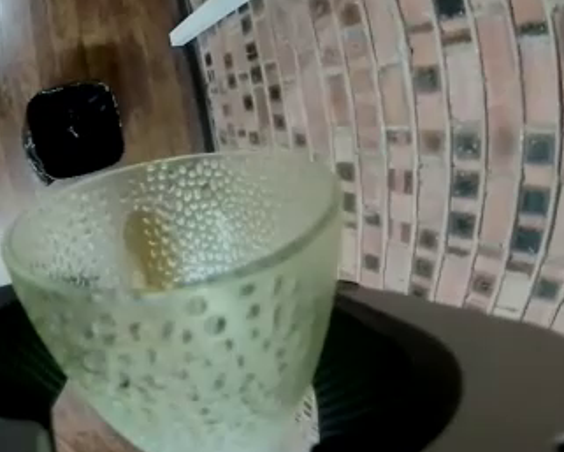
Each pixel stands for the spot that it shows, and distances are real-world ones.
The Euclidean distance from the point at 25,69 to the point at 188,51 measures 24.8 in.
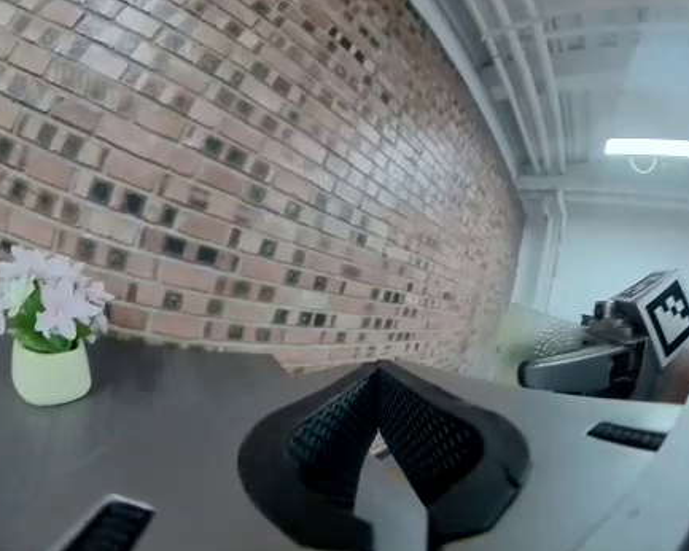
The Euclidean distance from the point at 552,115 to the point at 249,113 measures 81.6 in.
